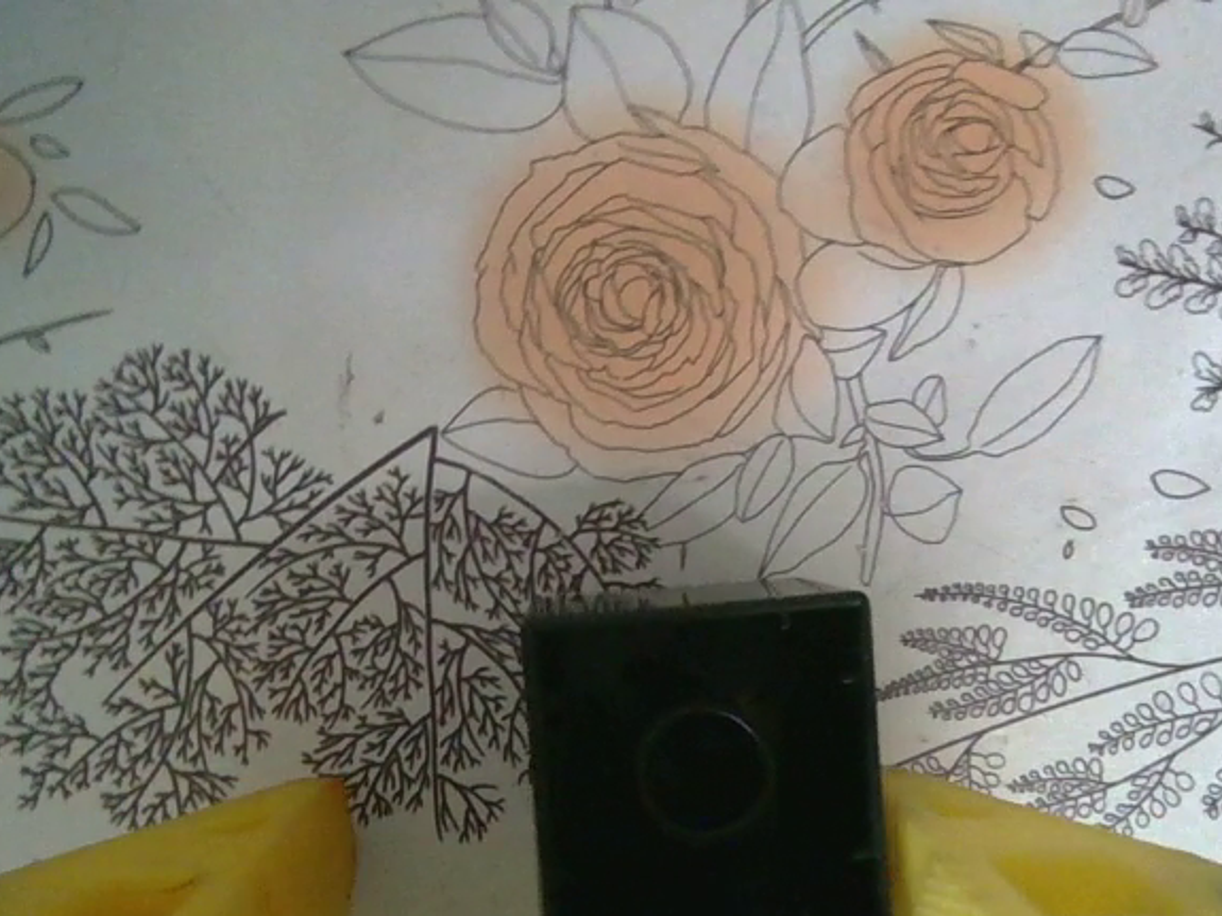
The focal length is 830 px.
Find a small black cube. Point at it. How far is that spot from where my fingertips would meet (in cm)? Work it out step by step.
Where the fingertips would meet: at (594, 814), depth ≈ 9.4 cm
Small black cube: at (704, 772), depth ≈ 7.6 cm
Forward = object depth − fingertip depth = 7.6 − 9.4 = -1.8 cm
Right of the fingertips ≈ 1.0 cm
Down from the fingertips ≈ -1.0 cm
Total distance = √(forward² + right² + down²) = √((-1.8)² + 1.0² + (-1.0)²) = 2.3 cm
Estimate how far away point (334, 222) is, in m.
0.10
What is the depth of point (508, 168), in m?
0.10
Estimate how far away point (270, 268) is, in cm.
9.7
